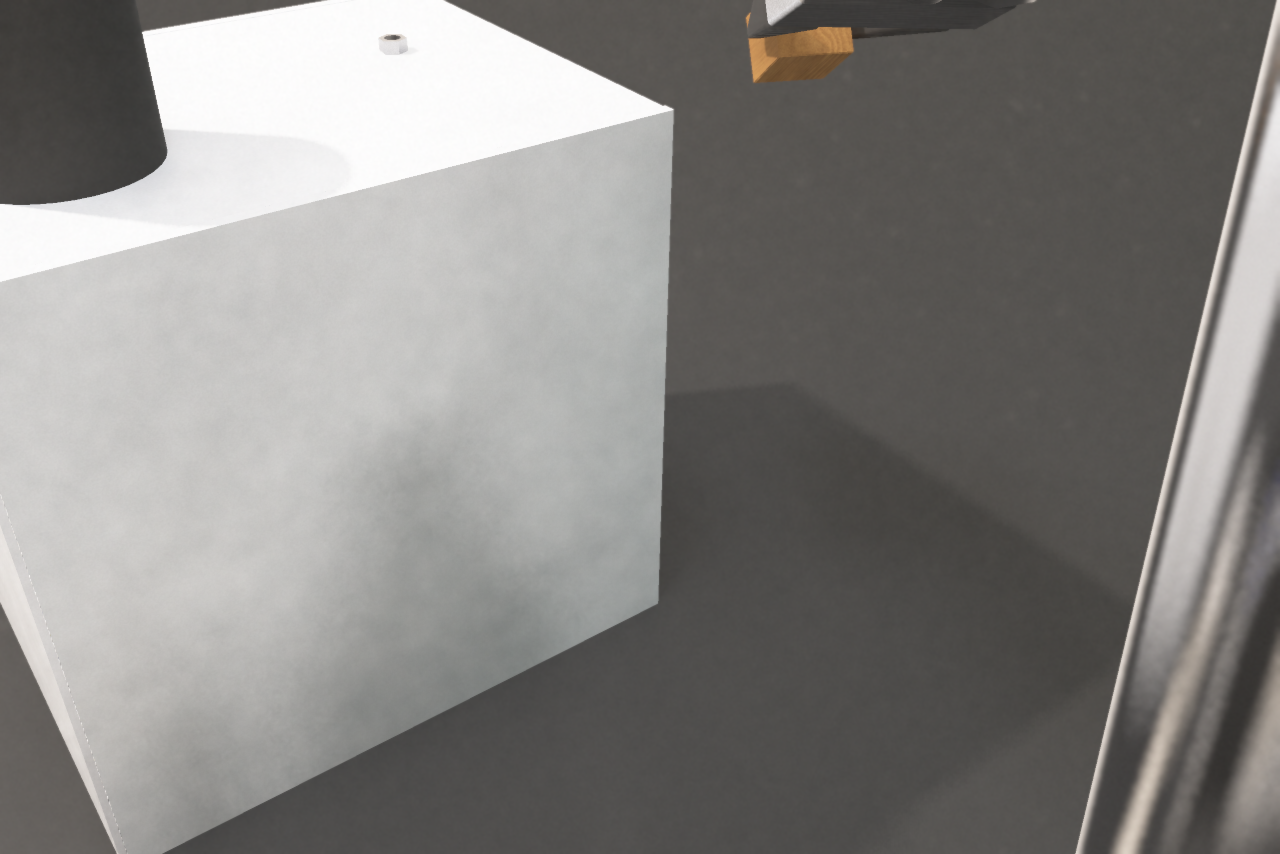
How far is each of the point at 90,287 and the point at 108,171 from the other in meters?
0.07

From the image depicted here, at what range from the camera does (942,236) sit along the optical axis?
117.2 centimetres

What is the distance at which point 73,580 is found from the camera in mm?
497

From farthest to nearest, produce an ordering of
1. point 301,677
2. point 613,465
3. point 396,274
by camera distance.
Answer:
point 613,465
point 301,677
point 396,274

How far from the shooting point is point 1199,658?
266 mm

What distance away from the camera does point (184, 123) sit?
1.805 feet

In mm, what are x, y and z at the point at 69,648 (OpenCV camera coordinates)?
(-236, 92, 511)

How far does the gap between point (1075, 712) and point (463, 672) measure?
33.7 cm

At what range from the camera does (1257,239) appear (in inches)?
9.18

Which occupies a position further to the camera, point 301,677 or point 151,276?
point 301,677

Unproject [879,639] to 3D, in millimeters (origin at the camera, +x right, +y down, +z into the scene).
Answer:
(141, 125, 725)

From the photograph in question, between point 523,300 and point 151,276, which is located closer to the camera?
point 151,276

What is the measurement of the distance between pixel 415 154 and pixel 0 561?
0.27 m

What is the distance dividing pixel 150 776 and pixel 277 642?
83 millimetres

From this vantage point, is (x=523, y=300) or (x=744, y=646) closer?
(x=523, y=300)

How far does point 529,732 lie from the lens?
663 mm

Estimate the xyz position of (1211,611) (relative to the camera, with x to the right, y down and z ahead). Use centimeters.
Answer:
(12.0, 3.9, 26.0)

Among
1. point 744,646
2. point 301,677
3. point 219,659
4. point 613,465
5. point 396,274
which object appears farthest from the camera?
point 744,646

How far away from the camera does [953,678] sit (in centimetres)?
70.0

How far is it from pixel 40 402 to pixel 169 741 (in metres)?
0.19

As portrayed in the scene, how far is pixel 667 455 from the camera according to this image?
34.38 inches

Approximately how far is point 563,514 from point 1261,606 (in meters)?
0.44

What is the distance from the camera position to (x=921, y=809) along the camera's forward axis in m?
0.62
